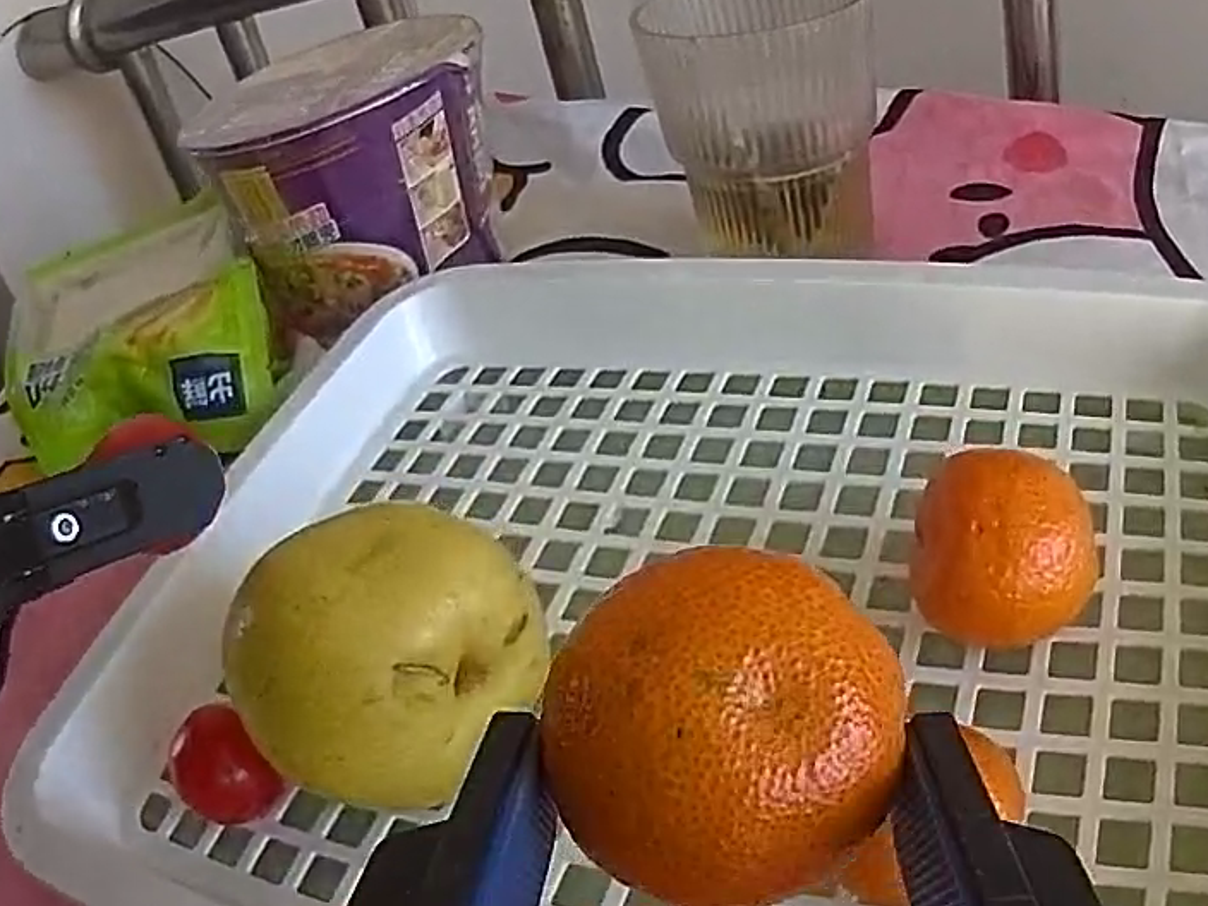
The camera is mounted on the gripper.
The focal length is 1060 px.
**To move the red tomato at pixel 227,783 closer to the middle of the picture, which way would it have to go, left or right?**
right

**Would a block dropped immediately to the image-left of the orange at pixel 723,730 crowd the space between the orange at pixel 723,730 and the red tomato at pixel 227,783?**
yes

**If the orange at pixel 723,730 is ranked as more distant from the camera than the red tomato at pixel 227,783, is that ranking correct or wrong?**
wrong

